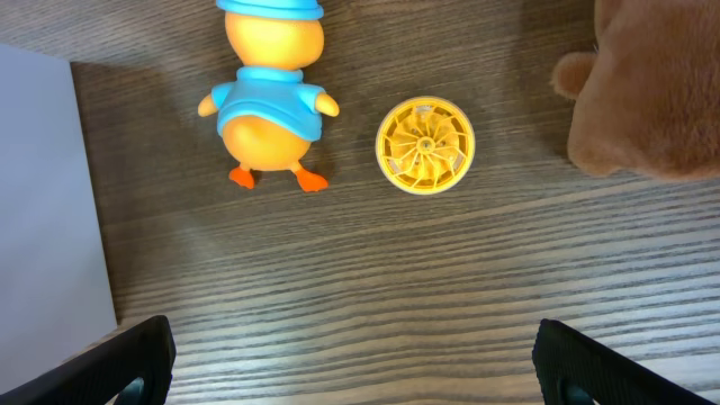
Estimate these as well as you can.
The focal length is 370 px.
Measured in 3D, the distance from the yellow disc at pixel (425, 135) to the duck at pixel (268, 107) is 0.082m.
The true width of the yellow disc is 0.051m.
